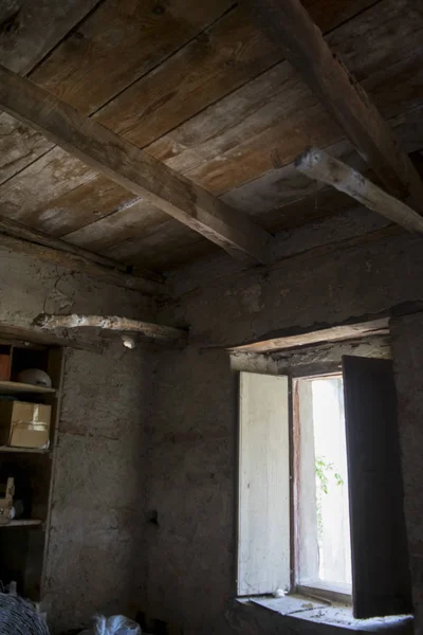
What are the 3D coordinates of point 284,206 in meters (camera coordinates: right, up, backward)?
(0.37, 0.56, -2.70)

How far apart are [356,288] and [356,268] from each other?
0.10m

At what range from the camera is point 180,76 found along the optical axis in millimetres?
1861

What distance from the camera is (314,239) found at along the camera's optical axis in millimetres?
2799

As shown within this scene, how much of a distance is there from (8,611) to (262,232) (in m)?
2.23

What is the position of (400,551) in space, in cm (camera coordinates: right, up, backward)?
(84, -104, -235)

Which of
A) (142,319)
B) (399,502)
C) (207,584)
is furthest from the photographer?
(142,319)

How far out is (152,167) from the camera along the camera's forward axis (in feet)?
7.55

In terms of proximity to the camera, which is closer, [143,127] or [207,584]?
[143,127]

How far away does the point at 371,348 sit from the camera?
2.81 metres

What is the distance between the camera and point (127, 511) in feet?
10.5

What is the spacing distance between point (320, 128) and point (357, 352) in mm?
1258

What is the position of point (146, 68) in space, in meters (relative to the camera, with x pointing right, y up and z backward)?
(-0.22, 0.86, -1.83)

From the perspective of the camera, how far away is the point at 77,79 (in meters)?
1.88

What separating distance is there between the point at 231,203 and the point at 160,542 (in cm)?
201

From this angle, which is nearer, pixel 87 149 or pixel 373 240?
pixel 87 149

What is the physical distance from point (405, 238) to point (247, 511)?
1624 millimetres

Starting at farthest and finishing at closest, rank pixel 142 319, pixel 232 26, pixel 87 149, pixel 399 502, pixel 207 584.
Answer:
pixel 142 319
pixel 207 584
pixel 399 502
pixel 87 149
pixel 232 26

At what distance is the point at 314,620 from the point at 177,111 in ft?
7.46

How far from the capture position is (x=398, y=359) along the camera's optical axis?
230cm

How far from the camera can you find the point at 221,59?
1.78 meters

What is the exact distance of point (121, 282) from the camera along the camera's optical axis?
11.2 ft

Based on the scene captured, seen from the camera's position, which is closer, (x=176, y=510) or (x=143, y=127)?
(x=143, y=127)
